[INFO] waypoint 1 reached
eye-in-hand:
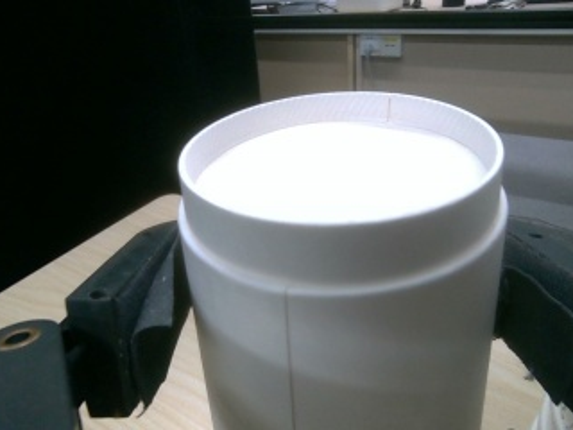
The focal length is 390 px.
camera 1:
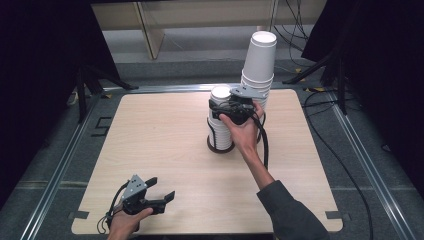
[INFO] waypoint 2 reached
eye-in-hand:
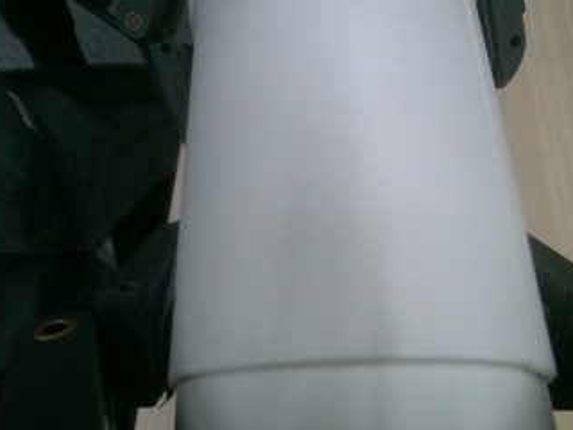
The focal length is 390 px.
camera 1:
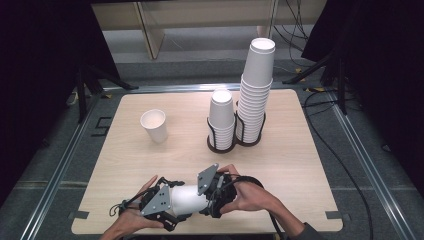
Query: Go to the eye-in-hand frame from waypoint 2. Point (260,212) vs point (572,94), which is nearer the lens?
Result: Point (260,212) is in front.
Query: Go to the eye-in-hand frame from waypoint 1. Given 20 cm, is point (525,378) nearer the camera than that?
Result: no
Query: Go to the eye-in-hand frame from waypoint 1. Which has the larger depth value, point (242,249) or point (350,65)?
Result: That's point (350,65).
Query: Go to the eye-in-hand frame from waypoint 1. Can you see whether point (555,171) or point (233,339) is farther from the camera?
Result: My answer is point (555,171).
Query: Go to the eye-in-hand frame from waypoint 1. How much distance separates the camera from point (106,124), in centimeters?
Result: The camera is 96.4 cm from point (106,124).
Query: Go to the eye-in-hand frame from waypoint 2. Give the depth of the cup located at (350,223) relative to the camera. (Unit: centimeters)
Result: Close to 5.9 cm.
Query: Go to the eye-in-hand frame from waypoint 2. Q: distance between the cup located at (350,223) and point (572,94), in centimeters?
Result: About 22.5 cm.
